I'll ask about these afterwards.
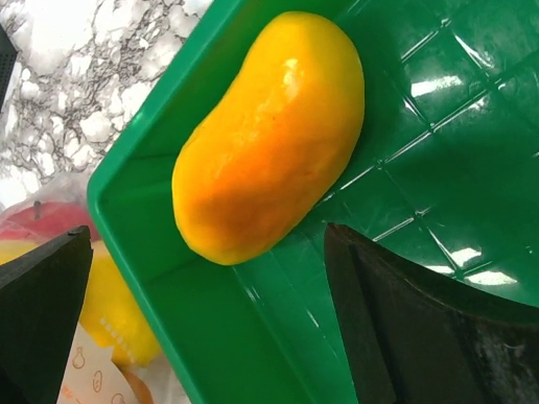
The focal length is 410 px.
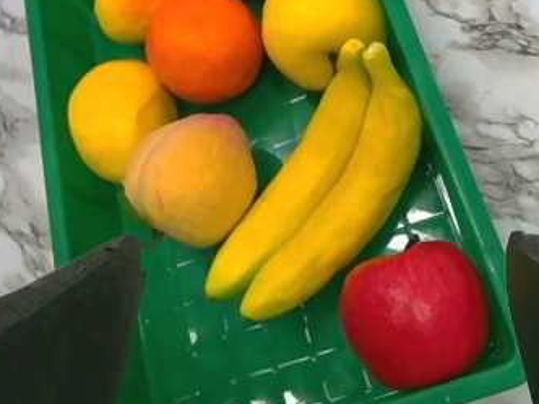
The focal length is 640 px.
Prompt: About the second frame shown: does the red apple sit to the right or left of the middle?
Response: right

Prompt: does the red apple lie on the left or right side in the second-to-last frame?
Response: left

